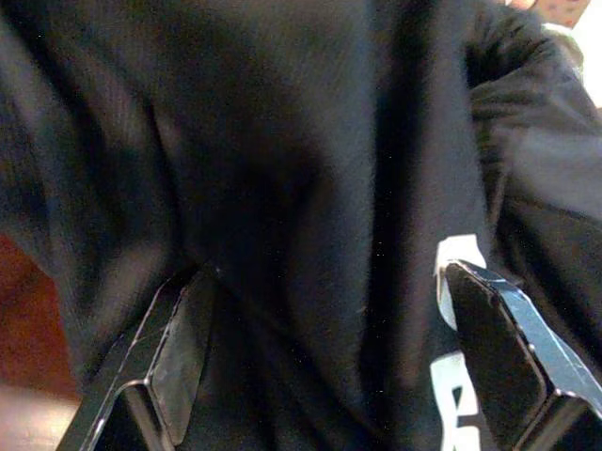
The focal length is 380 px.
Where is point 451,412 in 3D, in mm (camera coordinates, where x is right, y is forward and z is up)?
(38, 99, -49)

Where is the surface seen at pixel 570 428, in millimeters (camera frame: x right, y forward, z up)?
(45, 65, -35)

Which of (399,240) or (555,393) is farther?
(399,240)

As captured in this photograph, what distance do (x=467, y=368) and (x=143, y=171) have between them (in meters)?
0.090

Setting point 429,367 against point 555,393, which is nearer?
point 555,393

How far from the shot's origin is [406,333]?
92 mm

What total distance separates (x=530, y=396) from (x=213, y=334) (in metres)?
0.072

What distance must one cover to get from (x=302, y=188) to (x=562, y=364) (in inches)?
2.26

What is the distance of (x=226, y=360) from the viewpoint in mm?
100

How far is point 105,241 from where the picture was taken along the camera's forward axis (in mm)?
84

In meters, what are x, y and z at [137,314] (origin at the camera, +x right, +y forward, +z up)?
(-0.036, 0.084, -0.020)

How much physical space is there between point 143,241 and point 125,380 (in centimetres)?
3.2

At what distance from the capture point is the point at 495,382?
82mm

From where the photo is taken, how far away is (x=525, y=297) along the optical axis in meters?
0.081

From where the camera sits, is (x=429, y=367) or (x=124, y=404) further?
(x=429, y=367)

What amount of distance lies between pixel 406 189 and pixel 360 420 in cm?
5.8

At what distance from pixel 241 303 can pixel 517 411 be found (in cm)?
6.4

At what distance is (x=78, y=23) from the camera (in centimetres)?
7.0

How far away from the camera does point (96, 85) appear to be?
76 millimetres

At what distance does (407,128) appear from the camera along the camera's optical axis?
0.091m

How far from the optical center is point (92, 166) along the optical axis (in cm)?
8.2
